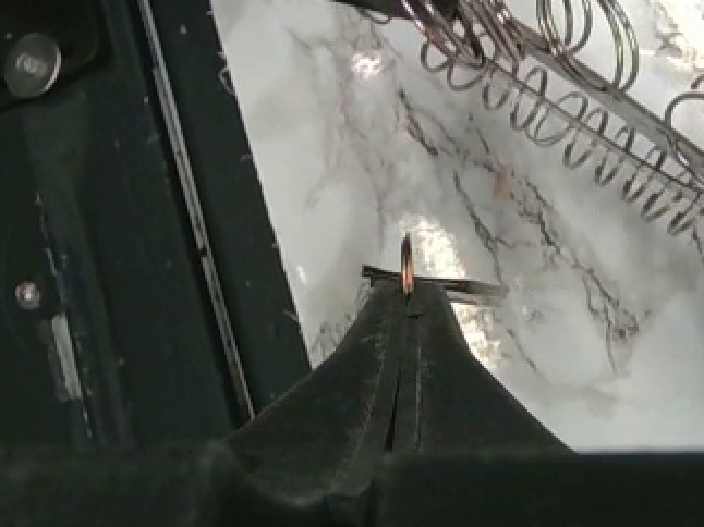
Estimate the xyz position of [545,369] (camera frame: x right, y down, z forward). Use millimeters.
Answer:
(67, 36, 293)

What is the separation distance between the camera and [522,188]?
0.30 m

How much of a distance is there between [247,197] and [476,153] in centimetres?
9.7

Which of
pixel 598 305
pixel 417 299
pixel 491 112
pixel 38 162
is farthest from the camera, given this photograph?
pixel 38 162

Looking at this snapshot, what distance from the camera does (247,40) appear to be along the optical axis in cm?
35.4

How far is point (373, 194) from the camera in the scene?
0.33 metres

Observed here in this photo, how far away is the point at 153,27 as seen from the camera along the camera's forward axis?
0.38 metres

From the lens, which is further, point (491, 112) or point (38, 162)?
point (38, 162)

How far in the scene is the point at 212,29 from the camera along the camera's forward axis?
365 millimetres

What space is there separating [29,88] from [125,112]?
0.154 feet

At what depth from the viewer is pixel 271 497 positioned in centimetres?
4.2

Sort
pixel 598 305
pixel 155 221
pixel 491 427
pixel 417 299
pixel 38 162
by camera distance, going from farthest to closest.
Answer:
pixel 38 162
pixel 155 221
pixel 598 305
pixel 417 299
pixel 491 427

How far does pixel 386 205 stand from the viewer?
0.32 metres

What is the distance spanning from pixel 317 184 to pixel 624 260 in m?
0.12

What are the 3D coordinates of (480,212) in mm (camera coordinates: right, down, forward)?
(47, -19, 307)

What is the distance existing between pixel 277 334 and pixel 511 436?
26.0 cm

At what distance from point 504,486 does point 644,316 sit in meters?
0.26

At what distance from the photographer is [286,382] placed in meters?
0.33

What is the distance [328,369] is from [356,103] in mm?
238

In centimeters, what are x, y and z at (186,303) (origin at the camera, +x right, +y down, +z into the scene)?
(-6.5, 1.6, 35.5)

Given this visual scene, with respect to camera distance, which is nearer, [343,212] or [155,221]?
[343,212]

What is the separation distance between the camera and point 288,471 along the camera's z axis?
0.07 m
